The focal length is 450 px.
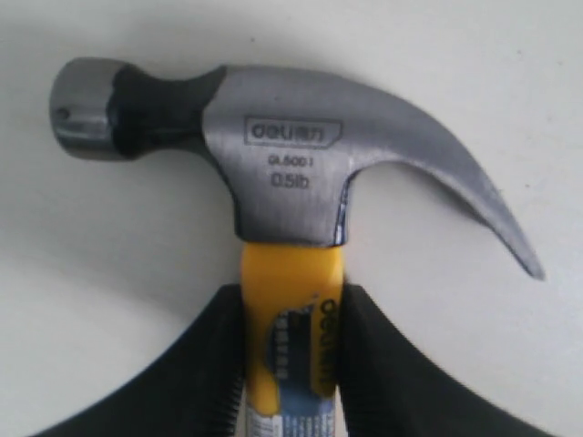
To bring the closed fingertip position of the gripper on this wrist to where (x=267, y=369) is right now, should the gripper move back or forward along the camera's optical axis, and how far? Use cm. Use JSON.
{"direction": "back", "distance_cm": 1.8}

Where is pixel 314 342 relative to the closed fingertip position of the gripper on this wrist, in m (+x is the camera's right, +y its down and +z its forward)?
(0.004, 0.000, -0.020)

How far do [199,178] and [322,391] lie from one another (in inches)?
2.41

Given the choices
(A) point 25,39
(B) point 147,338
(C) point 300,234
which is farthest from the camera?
(B) point 147,338

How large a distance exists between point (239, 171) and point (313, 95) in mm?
21

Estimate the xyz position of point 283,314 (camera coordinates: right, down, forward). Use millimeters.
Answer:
(-1, 25, 98)

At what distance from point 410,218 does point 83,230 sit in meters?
0.090

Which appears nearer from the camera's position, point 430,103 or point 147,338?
point 430,103

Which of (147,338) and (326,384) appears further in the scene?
(147,338)

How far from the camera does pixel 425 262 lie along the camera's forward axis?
0.121 m

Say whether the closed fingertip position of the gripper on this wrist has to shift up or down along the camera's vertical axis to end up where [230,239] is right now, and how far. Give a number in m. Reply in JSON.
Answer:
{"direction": "up", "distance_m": 0.020}

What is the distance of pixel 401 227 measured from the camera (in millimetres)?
119

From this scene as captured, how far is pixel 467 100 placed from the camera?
109 mm

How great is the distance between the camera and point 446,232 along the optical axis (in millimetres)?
118

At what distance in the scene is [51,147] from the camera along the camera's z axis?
0.398 feet

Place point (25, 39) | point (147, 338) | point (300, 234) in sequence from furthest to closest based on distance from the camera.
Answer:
point (147, 338)
point (25, 39)
point (300, 234)

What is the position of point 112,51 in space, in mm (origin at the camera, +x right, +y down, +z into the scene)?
(-44, -37, 113)

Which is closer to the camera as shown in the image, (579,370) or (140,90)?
(140,90)

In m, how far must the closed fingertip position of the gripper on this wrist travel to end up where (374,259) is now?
0.026

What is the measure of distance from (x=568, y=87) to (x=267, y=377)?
0.097 m

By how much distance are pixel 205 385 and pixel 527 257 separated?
3.45 inches

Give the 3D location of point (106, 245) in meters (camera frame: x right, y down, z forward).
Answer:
(-0.052, 0.013, 0.128)

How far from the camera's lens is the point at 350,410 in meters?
0.099

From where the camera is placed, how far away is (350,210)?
0.389 ft

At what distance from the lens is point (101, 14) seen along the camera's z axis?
4.37 inches

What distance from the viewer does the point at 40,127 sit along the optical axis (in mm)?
120

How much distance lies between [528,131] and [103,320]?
127 millimetres
